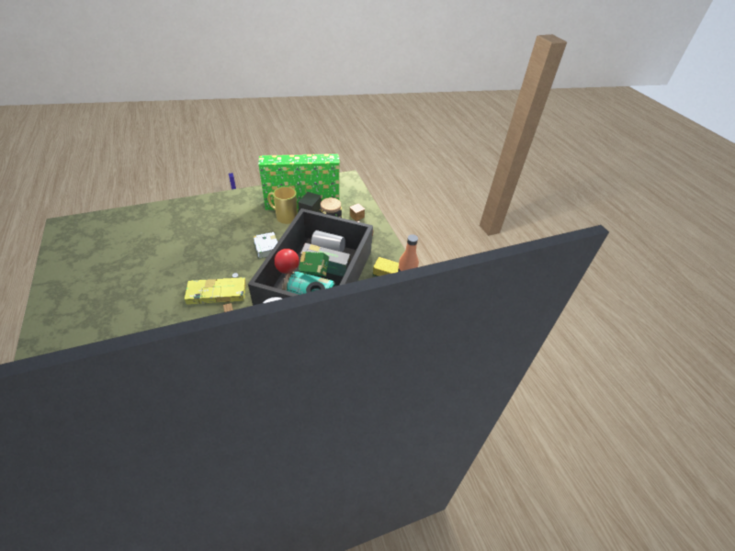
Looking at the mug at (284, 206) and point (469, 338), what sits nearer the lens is point (469, 338).
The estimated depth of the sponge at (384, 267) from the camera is 5 ft.
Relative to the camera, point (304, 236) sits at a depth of 5 ft.
